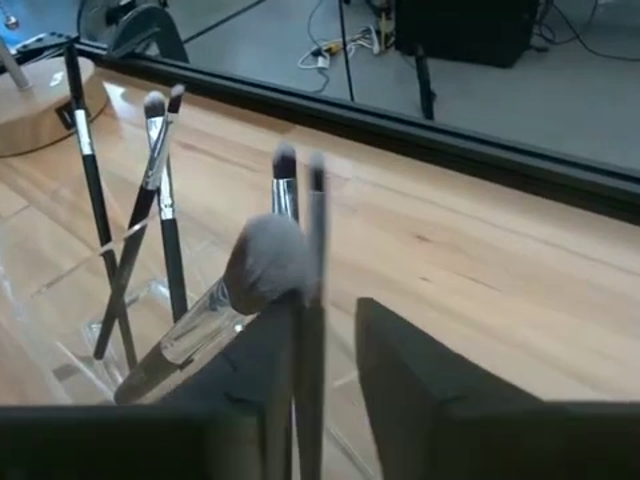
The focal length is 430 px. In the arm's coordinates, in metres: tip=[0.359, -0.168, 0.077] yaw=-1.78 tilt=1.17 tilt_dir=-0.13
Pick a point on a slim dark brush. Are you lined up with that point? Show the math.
Slim dark brush: at (314, 240)
Going straight down, the gripper lands at: (326, 315)
Offset right in the image ≈ -0.001 m
Offset up in the image ≈ 0.012 m
Image right, in the arm's axes = (cos(yaw), sin(yaw)) = (cos(-1.78), sin(-1.78)) = (-0.208, -0.978)
Image up, in the arm's axes = (-sin(yaw), cos(yaw)) = (0.978, -0.208)
Move = offset right × image right + offset up × image up = -0.001 × (-0.208, -0.978) + 0.012 × (0.978, -0.208) = (0.012, -0.002) m
Target = tip + move = (0.359, -0.168) + (0.012, -0.002) = (0.371, -0.170) m
Distance to move = √(0.012² + (-0.002)²) = 0.012 m
Lined up (within 0.02 m)? 0.012 < 0.02, so yes
